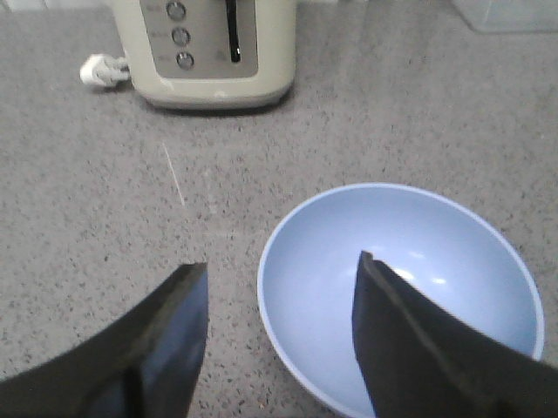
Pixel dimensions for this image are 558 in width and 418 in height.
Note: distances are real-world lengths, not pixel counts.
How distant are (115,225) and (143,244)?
1.12 inches

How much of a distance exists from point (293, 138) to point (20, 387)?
1.055 ft

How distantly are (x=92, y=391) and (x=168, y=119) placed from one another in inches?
13.79

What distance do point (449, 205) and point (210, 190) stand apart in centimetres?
17.2

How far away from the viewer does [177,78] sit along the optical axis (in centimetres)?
35.6

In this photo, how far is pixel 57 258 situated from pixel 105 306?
2.15 inches

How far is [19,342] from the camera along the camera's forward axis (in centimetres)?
24.9

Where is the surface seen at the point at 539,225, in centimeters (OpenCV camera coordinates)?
(18.3, 2.6, 30.3)

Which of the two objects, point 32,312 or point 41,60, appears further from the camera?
point 41,60

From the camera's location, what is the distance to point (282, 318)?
0.223 m

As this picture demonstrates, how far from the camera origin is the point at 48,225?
1.010ft

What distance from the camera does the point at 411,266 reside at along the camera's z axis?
26.5cm

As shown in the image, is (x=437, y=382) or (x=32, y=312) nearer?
(x=437, y=382)

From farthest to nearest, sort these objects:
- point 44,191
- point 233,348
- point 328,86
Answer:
point 328,86 → point 44,191 → point 233,348

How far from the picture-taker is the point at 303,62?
1.499ft

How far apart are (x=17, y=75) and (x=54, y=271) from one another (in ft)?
0.866

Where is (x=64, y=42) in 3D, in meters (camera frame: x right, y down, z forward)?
(-0.243, -0.167, 0.489)

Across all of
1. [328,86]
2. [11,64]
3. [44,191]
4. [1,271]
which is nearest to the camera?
[1,271]

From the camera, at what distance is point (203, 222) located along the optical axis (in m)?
0.308

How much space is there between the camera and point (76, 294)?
10.63 inches

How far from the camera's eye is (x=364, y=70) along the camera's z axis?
1.458ft

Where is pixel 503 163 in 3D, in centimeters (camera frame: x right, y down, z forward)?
(18.0, -2.1, 34.7)

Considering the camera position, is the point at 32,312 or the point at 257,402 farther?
the point at 32,312
